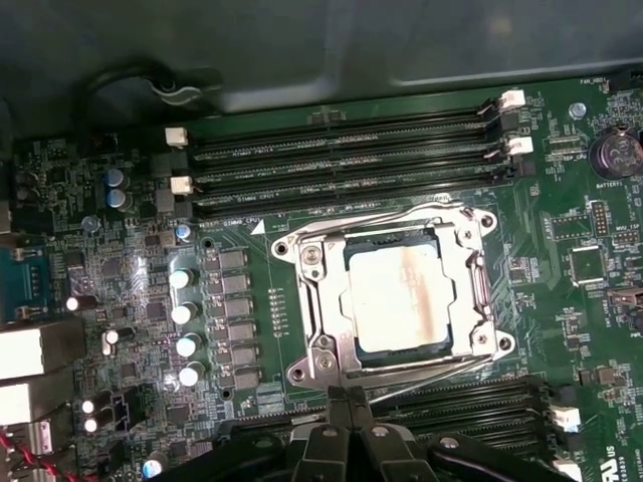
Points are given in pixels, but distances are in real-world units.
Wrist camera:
Compute the norm of the vector from the spot at pixel (x=59, y=128) to the spot at pixel (x=528, y=331). 228 mm
How far are the spot at pixel (x=143, y=357) and the spot at pixel (x=180, y=81) from each other? 117 mm
Determine whether the spot at pixel (x=427, y=291) is located at a distance greater than 200 mm from the camera. Answer yes or no. No
From the camera, how far is the spot at pixel (x=143, y=357)? 172 mm
What is the depth value of the spot at pixel (x=528, y=331)? 180 mm
